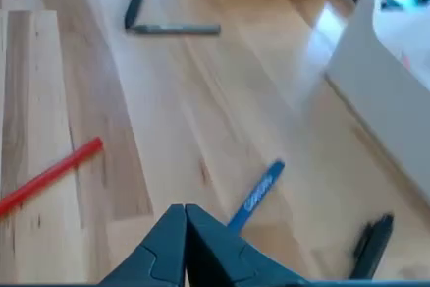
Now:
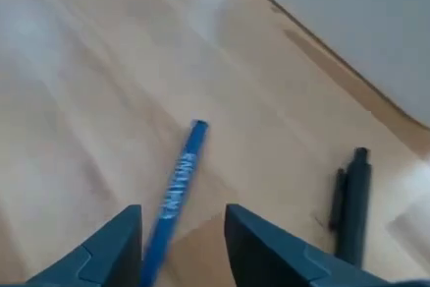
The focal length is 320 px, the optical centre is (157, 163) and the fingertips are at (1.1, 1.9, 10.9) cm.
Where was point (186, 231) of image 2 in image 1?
[255, 224]
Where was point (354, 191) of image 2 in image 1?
[376, 238]
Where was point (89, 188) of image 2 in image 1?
[198, 177]
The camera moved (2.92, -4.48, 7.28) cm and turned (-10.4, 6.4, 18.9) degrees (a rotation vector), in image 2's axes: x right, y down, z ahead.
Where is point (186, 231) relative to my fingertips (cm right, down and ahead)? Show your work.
In image 1: (255, 224)
Lens distortion: small
With the camera's turn undone = (255, 224) rotated by (10.4, -6.4, -18.9) degrees = (221, 137)
Disparity in y = 137 - 231 = -94 px
Pixels from centre = 137 - 163 = -26 px
Depth = (focal length * move down - pixels from centre * move ahead) / disparity = (320 * (-4.48) - (-26) * 7.28) / (-94) = (-1433.6 - (-189.28)) / (-94) = -1244.32 / (-94) = 13.2 cm
Right of the camera = (x - centre x) * depth / focal length = (186 - 157) * 13.2 / 320 = 1.2 cm
Down from the camera = (y - centre y) * depth / focal length = (231 - 163) * 13.2 / 320 = 2.8 cm
Offset = (right, down, depth) - fingertips = (1.2, 2.8, 13.2) - (1.1, 1.9, 10.9) = (0.1, 0.9, 2.3) cm
Between the fingers? no
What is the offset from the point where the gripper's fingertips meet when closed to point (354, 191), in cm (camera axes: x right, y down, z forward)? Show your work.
In image 1: (376, 238)
Lens distortion: small
With the camera's turn undone = (376, 238) rotated by (10.4, -6.4, -18.9) degrees = (329, 113)
Disparity in y = 113 - 191 = -78 px
Pixels from centre = 113 - 163 = -50 px
Depth = (focal length * move down - pixels from centre * move ahead) / disparity = (320 * (-4.48) - (-50) * 7.28) / (-78) = (-1433.6 - (-364)) / (-78) = -1069.6 / (-78) = 13.7 cm
Right of the camera = (x - centre x) * depth / focal length = (354 - 157) * 13.7 / 320 = 8.4 cm
Down from the camera = (y - centre y) * depth / focal length = (191 - 163) * 13.7 / 320 = 1.2 cm
Offset = (right, down, depth) - fingertips = (8.4, 1.2, 13.7) - (1.1, 1.9, 10.9) = (7.3, -0.7, 2.8) cm
Between the fingers? no
